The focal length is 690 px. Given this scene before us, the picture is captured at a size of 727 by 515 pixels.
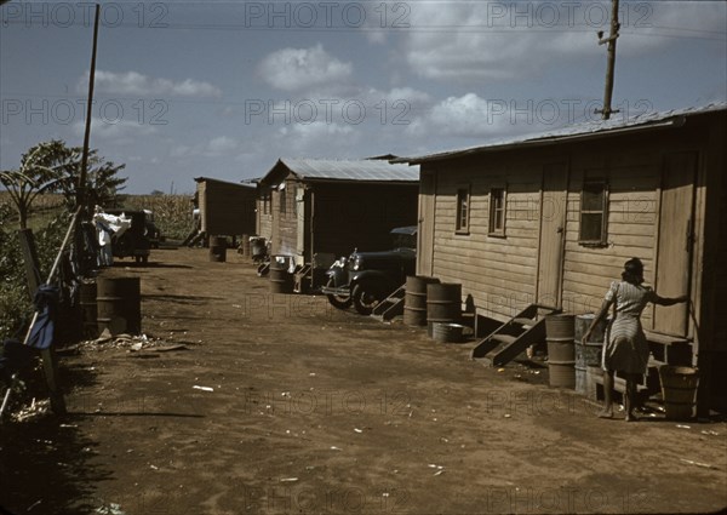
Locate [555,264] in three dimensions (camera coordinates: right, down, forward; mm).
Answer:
(3448, 131, 12477)

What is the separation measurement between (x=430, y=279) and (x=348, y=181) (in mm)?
8246

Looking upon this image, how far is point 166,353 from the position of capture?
39.0ft

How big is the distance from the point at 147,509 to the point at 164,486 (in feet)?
1.65

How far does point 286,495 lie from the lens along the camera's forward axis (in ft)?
19.7

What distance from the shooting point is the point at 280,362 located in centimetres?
1165

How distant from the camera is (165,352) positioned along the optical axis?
12.0 m

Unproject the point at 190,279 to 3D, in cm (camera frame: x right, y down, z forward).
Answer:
(-608, 77, 2447)

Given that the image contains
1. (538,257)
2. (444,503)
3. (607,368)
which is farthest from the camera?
(538,257)

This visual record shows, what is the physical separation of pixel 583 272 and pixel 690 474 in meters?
5.35

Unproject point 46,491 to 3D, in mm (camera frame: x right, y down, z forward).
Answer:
(-2686, 1982, 5891)

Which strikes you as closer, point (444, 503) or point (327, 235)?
point (444, 503)

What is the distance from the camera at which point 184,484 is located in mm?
6215

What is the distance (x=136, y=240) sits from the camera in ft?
96.9

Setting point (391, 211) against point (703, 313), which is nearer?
point (703, 313)

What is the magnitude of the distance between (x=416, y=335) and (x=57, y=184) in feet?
34.2

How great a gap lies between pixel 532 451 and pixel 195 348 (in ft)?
23.0

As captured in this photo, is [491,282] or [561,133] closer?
[561,133]

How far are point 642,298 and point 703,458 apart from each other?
1984mm

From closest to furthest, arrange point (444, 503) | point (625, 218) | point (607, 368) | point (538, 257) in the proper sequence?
point (444, 503)
point (607, 368)
point (625, 218)
point (538, 257)

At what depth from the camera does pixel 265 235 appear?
33469 millimetres

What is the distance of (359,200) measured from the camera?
23.9 m

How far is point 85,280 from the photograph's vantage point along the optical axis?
15703mm
